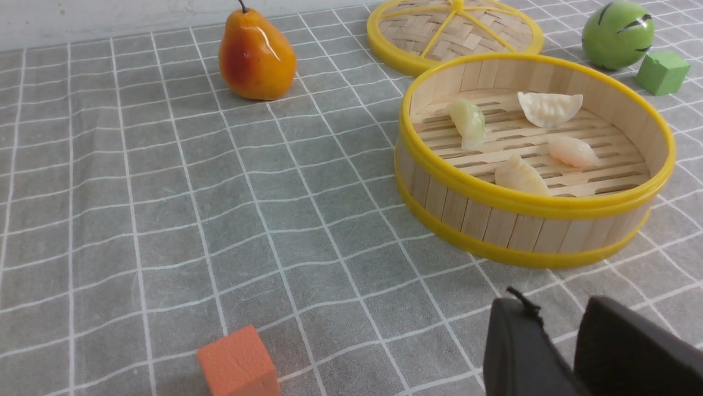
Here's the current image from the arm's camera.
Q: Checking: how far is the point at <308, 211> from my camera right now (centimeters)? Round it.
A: 44 centimeters
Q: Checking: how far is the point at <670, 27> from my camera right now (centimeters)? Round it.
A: 73 centimeters
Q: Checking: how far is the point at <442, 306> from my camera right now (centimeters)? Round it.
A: 37 centimeters
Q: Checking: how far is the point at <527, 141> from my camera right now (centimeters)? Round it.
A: 47 centimeters
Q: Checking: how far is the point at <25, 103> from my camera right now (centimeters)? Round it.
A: 55 centimeters
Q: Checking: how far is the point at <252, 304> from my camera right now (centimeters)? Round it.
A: 36 centimeters
